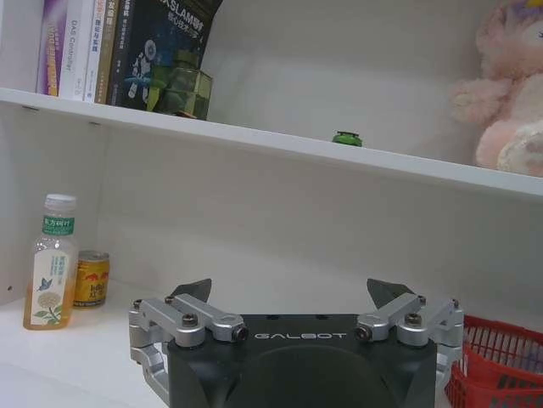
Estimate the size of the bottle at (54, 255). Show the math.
Real size ≈ 20.4 cm
Edge pixels: (45, 329), (63, 195)
Size in pixels = √((63 − 45)² + (329 − 195)²) = 135 px
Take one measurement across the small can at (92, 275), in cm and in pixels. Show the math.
Real size ≈ 9.7 cm
Edge pixels: (89, 307), (95, 251)
Size in pixels = √((95 − 89)² + (307 − 251)²) = 56 px
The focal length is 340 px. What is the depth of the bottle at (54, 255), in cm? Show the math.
Depth = focal length × real size ÷ size in pixels = 340 × 20.4 ÷ 135 = 51.4 cm
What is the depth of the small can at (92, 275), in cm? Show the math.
Depth = focal length × real size ÷ size in pixels = 340 × 9.7 ÷ 56 = 58.9 cm
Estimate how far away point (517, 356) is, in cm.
56.1
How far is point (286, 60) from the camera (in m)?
0.616
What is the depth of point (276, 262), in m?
0.650
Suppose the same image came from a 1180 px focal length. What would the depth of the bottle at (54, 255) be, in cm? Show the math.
Depth = focal length × real size ÷ size in pixels = 1180 × 20.4 ÷ 135 = 178.3 cm
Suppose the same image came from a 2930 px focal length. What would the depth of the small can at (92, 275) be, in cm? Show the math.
Depth = focal length × real size ÷ size in pixels = 2930 × 9.7 ÷ 56 = 507.5 cm
